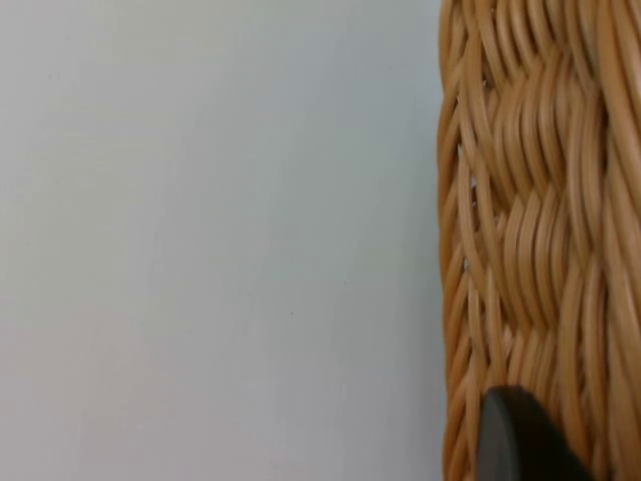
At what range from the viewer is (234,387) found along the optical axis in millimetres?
264

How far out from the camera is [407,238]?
1.051 feet

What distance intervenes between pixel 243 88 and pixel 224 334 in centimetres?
11.2

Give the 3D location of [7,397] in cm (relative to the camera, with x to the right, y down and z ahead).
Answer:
(-11.3, 5.2, 22.1)

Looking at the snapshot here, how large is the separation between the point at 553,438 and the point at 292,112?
0.23 m

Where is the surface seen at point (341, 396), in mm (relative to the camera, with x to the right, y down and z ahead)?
(8, 68, 290)

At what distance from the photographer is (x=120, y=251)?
0.25 metres

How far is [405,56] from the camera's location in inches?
13.17

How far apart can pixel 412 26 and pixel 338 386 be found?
0.650 feet

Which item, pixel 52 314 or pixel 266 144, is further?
pixel 266 144

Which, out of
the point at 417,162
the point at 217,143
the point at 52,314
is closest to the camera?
the point at 52,314

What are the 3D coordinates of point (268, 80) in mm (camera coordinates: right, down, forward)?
(-26, -80, 289)

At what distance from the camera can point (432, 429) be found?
31.3 centimetres

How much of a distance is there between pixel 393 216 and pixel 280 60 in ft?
0.31

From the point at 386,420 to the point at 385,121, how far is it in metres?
0.15

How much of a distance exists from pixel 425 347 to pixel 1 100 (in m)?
0.22

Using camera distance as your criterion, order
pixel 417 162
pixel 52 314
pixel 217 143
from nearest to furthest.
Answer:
pixel 52 314 → pixel 217 143 → pixel 417 162

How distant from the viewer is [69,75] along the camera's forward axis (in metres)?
0.24

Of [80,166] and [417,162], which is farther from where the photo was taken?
[417,162]

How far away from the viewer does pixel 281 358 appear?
277mm

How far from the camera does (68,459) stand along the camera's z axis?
0.749 feet

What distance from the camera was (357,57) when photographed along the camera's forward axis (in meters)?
0.32

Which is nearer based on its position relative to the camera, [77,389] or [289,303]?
[77,389]
